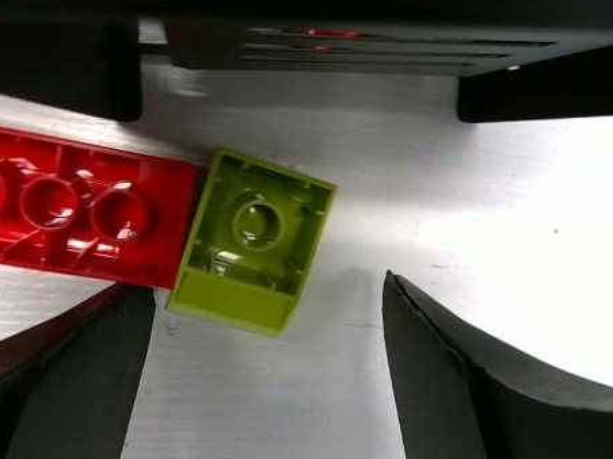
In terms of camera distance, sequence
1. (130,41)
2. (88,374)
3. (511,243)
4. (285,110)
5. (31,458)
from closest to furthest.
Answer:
1. (31,458)
2. (88,374)
3. (130,41)
4. (285,110)
5. (511,243)

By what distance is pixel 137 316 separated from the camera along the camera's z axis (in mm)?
136

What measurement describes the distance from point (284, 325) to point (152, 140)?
6.2 cm

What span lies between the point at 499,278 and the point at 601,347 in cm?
4.9

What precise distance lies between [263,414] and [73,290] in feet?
0.225

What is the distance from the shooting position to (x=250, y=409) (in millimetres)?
164

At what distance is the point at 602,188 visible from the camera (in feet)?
0.584

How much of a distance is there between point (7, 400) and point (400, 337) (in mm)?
85

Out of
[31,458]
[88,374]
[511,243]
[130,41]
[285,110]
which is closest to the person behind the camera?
[31,458]

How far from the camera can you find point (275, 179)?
13.5 cm

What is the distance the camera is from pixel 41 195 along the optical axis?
0.398 feet

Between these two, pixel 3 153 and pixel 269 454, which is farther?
pixel 269 454

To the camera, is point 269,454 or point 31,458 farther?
point 269,454

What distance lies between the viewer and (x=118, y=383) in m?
0.120

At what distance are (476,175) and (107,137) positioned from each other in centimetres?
11.0

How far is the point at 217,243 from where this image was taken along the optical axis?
13.4 cm

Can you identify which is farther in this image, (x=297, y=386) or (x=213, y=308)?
(x=297, y=386)

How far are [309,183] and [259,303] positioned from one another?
34 millimetres

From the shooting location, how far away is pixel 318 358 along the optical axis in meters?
0.166

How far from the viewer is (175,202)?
128 mm

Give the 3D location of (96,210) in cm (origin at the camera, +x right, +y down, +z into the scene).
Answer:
(-4.9, -0.4, 12.3)

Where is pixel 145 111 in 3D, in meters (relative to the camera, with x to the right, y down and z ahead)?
(-0.044, -0.032, 0.143)

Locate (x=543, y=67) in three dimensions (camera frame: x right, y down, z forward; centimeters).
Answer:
(5.6, -3.9, 12.8)
